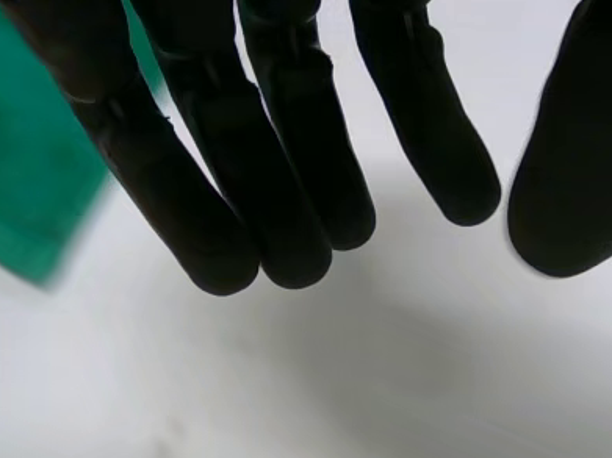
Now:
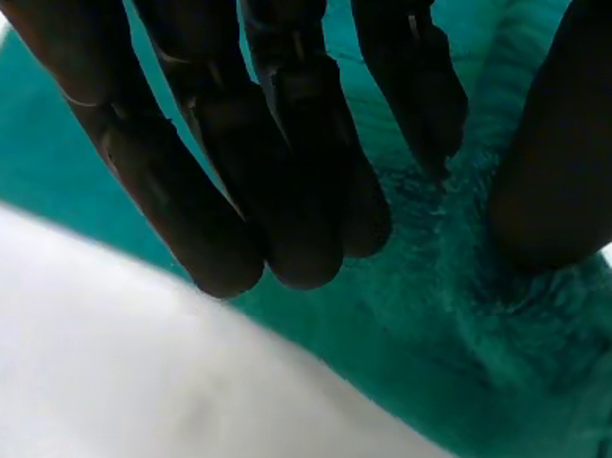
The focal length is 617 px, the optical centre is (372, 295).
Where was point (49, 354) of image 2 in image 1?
[4, 429]
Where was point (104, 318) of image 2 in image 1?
[57, 384]
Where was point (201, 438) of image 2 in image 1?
out of view
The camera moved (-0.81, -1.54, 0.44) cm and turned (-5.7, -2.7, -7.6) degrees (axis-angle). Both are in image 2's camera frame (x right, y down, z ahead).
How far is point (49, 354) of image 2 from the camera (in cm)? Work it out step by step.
Same point in image 1: (4, 429)
Lens distortion: small
Corrected for the turn = (4, 429) rotated by (5.7, 2.7, 7.6) degrees = (37, 318)
Parallax in y = 318 - 354 = -36 px
Pixels from centre = 318 - 295 = 23 px
Depth = (focal length * move down - pixels from centre * move ahead) / parallax = (617 * (-1.54) - 23 * 0.44) / (-36) = (-950.18 - 10.12) / (-36) = -960.3 / (-36) = 26.7 cm
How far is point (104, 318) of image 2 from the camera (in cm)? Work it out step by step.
Same point in image 1: (57, 384)
Lens distortion: small
Corrected for the turn = (57, 384) rotated by (5.7, 2.7, 7.6) degrees = (90, 282)
Parallax in y = 282 - 318 = -36 px
Pixels from centre = 282 - 295 = -13 px
Depth = (focal length * move down - pixels from centre * move ahead) / parallax = (617 * (-1.54) - (-13) * 0.44) / (-36) = (-950.18 - (-5.72)) / (-36) = -944.46 / (-36) = 26.2 cm
